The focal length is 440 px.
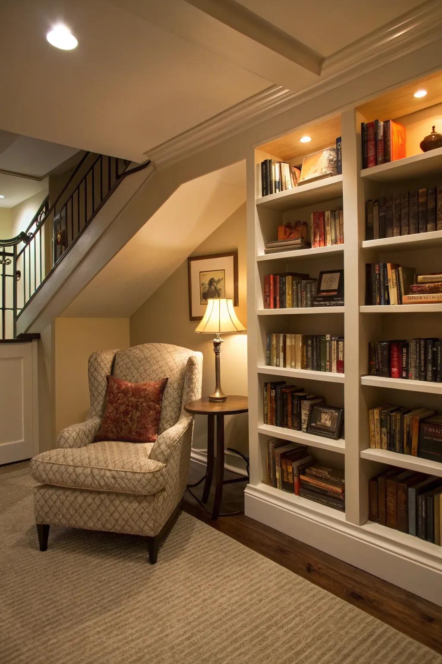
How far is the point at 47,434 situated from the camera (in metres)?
4.00

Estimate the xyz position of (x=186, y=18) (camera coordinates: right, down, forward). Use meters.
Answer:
(-0.13, -1.18, 1.66)

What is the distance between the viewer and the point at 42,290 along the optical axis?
4.09 m

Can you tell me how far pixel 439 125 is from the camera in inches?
83.7

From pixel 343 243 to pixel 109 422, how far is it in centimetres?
180

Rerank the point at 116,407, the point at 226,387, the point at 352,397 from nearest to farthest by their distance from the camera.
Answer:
the point at 352,397 → the point at 116,407 → the point at 226,387

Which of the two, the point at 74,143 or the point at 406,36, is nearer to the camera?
the point at 406,36

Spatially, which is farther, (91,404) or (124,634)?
(91,404)

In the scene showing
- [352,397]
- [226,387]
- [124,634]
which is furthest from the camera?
[226,387]

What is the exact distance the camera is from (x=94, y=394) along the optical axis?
3123 millimetres

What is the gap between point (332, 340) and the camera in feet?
7.83

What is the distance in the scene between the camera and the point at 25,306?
4332 millimetres

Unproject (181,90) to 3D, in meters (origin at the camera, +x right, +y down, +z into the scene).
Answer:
(-0.21, -1.27, 2.32)

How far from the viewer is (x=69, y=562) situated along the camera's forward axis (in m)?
2.28

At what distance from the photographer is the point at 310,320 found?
9.20 feet

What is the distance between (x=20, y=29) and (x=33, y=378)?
117 inches

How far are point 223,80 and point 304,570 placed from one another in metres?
2.47

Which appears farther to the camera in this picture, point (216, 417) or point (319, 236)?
point (216, 417)

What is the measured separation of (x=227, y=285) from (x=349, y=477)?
1.72m

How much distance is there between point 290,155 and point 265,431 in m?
1.73

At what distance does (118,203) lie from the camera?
137 inches

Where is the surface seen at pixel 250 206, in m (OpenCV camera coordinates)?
(0.18, -0.76, 2.69)

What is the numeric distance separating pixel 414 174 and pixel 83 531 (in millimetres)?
2660
